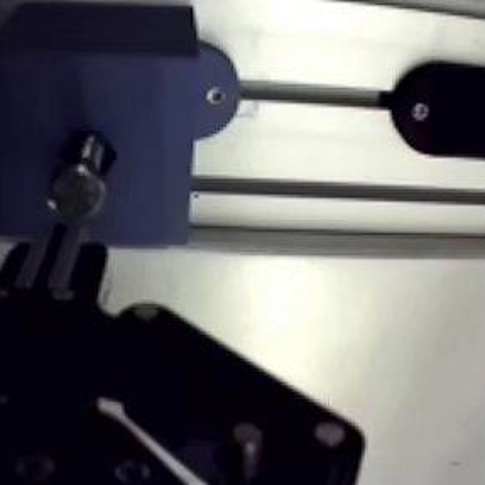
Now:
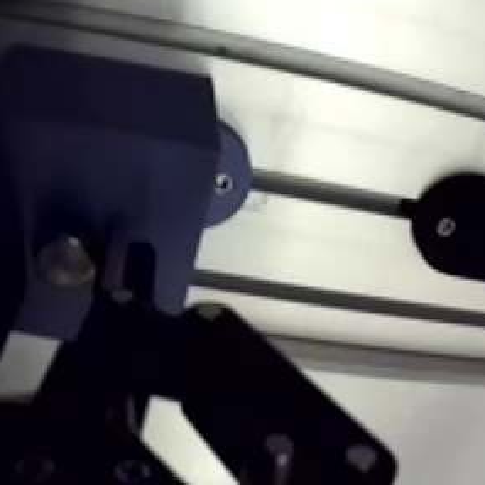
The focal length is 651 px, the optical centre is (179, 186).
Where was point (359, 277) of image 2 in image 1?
[352, 168]
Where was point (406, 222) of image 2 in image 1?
[386, 112]
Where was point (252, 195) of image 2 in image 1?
[244, 103]
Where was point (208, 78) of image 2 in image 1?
[190, 8]
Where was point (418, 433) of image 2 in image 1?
[430, 310]
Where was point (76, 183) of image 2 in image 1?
[88, 101]
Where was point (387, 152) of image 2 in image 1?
[358, 52]
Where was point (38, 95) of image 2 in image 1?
[47, 37]
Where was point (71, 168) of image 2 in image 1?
[82, 89]
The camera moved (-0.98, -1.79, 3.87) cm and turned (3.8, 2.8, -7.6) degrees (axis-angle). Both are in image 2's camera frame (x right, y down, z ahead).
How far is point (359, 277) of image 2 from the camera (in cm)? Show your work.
Same point in image 1: (352, 168)
Lens distortion: too large to triangulate
Estimated depth ≈ 27.4 cm
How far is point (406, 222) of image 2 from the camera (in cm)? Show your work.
Same point in image 1: (386, 112)
Lens distortion: too large to triangulate
Estimated depth ≈ 26.2 cm
